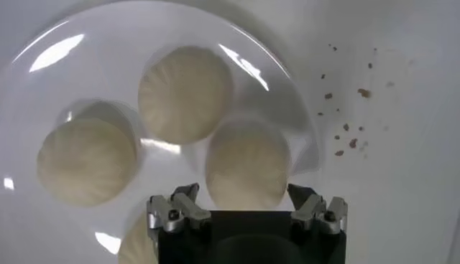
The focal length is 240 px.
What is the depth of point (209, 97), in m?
0.21
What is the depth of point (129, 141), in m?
0.23
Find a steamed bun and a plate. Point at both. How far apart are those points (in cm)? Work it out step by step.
Steamed bun: pixel (185, 85), depth ≈ 20.6 cm
Plate: pixel (74, 72), depth ≈ 21.3 cm
Offset across the image ≈ 10.5 cm
Depth offset = 21.3 - 20.6 = 0.7 cm
Straight-line distance = √(offset across the image² + depth offset²) = √(10.5² + 0.7²) = 10.5 cm
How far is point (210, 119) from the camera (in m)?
0.22
